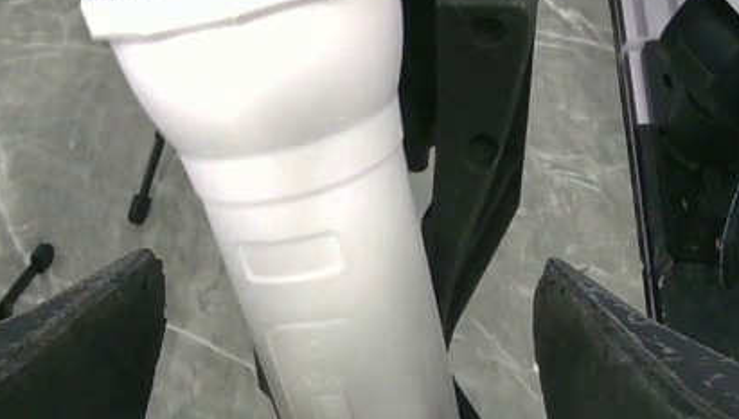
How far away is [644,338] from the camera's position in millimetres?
102

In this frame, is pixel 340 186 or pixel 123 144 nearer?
pixel 340 186

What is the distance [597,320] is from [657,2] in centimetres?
62.7

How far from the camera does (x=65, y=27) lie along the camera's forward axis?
68.1cm

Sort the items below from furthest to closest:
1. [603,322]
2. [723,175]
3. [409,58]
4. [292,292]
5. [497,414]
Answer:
[723,175] > [497,414] > [409,58] > [292,292] > [603,322]

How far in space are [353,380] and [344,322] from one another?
0.012 metres

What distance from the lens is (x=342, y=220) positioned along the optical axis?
12.4cm

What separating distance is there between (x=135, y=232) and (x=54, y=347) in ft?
1.608

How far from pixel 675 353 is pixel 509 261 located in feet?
1.494

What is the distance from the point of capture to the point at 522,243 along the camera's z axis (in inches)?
21.80

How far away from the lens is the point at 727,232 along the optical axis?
0.527 metres

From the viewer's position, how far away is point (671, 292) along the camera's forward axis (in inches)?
20.72

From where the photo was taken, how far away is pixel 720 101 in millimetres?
477

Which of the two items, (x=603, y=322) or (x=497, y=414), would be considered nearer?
(x=603, y=322)

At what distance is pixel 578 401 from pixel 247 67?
0.069m

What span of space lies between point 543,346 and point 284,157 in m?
0.060

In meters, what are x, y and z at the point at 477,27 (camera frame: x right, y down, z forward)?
(0.024, -0.041, 0.172)

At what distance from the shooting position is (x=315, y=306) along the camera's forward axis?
0.132 metres

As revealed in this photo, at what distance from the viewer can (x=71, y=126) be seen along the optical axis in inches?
24.61

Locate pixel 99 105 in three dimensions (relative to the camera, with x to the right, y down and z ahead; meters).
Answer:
(-0.220, -0.085, 0.634)

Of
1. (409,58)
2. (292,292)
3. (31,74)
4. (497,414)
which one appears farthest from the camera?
(31,74)

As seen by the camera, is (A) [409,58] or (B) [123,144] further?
(B) [123,144]

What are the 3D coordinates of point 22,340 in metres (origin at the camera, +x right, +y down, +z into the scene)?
(-0.044, 0.016, 0.098)
